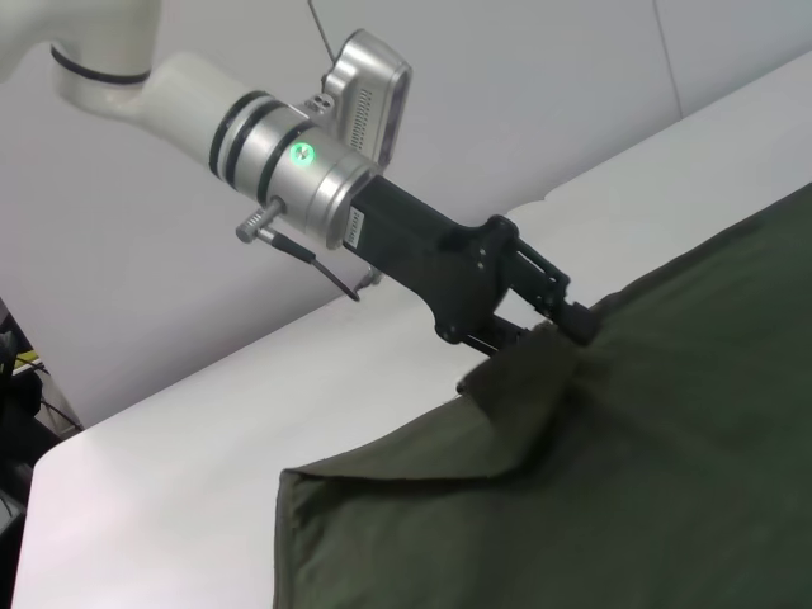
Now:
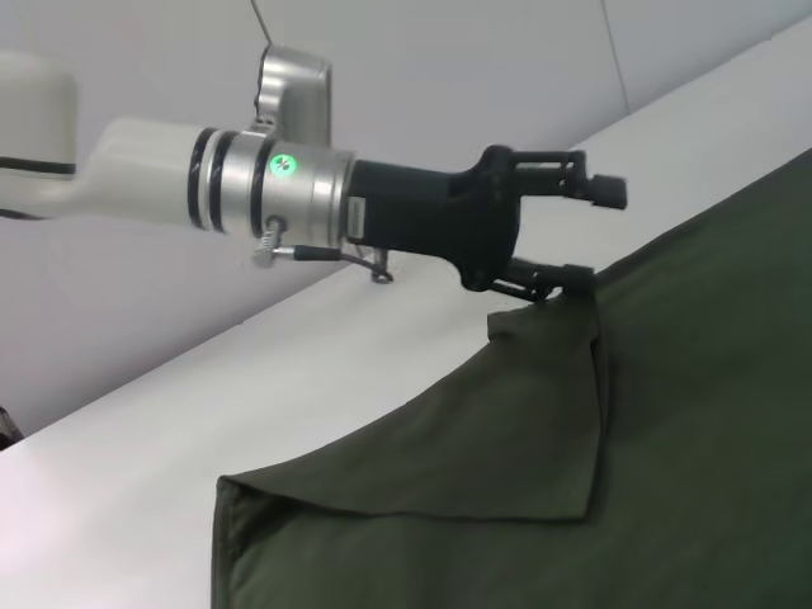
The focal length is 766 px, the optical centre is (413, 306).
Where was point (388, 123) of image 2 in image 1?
[441, 125]
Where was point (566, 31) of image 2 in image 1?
[619, 35]
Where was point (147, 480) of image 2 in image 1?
[207, 463]
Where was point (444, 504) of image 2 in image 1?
[502, 485]
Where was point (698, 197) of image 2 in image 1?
[754, 196]
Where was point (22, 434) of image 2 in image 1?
[82, 423]
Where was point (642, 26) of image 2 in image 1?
[695, 30]
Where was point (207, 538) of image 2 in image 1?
[267, 517]
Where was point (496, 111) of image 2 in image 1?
[548, 113]
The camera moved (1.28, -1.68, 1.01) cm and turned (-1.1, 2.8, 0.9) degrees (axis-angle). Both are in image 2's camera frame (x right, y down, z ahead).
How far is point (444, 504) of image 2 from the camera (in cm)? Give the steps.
Same point in image 1: (502, 485)
Lens distortion: small
With the camera's turn undone = (502, 485) rotated by (1.1, -2.8, -0.9) degrees = (467, 468)
Disparity in y = 468 - 504 = -36 px
Pixels from centre = 468 - 306 = 162 px
Depth = (focal length × move down - pixels from centre × move ahead) / disparity = (766 × (-1.68) - 162 × 1.01) / (-36) = (-1286.88 - 163.62) / (-36) = -1450.5 / (-36) = 40.3 cm
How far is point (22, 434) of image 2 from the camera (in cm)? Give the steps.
Same point in image 1: (82, 423)
Lens distortion: small
With the camera's turn undone = (82, 423) rotated by (1.1, -2.8, -0.9) degrees = (39, 416)
Disparity in y = 416 - 434 = -18 px
Pixels from centre = 416 - 306 = 110 px
Depth = (focal length × move down - pixels from centre × move ahead) / disparity = (766 × (-1.68) - 110 × 1.01) / (-18) = (-1286.88 - 111.1) / (-18) = -1397.98 / (-18) = 77.7 cm
